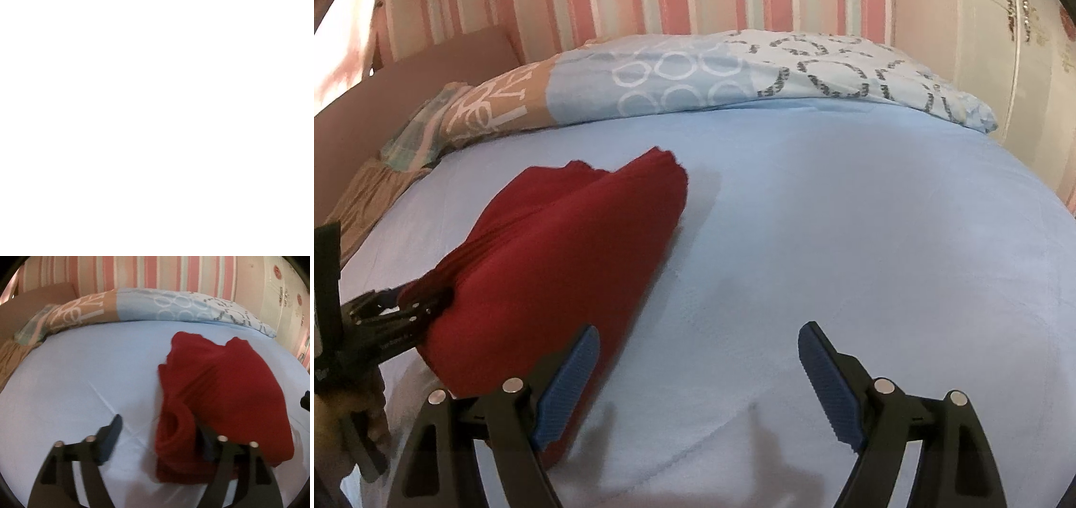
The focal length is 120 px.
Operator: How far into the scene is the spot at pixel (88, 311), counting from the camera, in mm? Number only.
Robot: 479
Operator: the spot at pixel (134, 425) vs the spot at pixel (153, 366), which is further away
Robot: spot at pixel (153, 366)
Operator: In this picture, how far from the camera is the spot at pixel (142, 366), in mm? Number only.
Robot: 259
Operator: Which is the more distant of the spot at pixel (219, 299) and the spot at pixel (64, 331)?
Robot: spot at pixel (219, 299)
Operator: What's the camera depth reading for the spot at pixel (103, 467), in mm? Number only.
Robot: 111
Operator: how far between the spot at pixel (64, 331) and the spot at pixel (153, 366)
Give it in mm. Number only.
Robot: 722
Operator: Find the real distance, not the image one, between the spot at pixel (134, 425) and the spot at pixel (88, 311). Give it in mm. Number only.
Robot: 636
